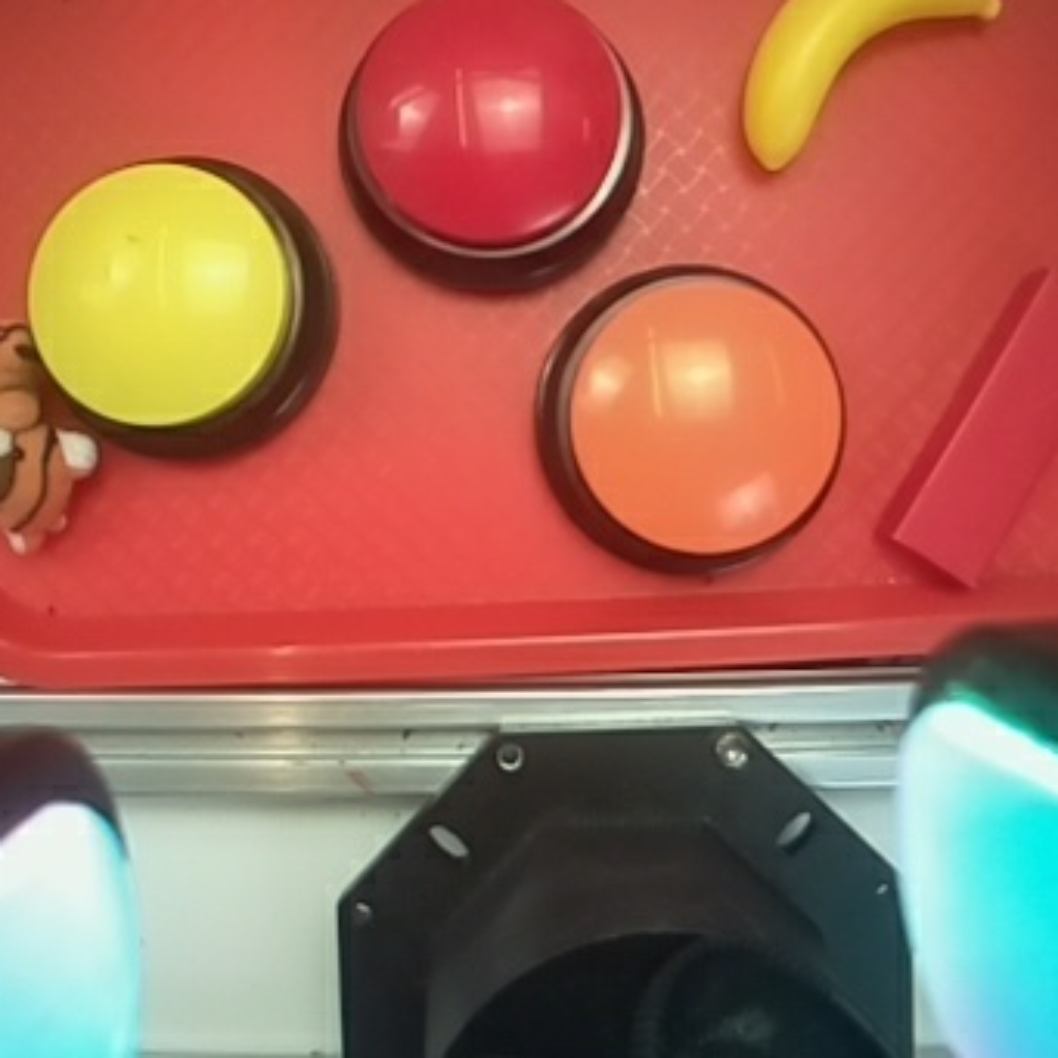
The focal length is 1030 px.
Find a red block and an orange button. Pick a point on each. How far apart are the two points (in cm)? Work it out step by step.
Red block: pixel (1003, 426), depth ≈ 29.3 cm
Orange button: pixel (696, 407), depth ≈ 27.5 cm
Difference across the image ≈ 9.3 cm
Depth difference = 29.3 − 27.5 = 1.8 cm
Distance = √(difference across the image² + depth difference²) = √(9.3² + 1.8²) = 9.5 cm
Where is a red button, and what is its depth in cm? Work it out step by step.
Location: (494, 125)
Opposite edges: (345, 122), (637, 122)
Size in the image = 637 − 345 = 292 px
Actual size ≈ 8.2 cm
Depth = focal length × actual size ÷ size in the image = 1030 × 8.2 ÷ 292 = 28.9 cm
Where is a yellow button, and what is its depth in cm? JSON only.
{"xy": [162, 296], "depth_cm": 27.6}
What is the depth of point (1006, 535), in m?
0.29
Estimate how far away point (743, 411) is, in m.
0.28
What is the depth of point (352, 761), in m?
0.29
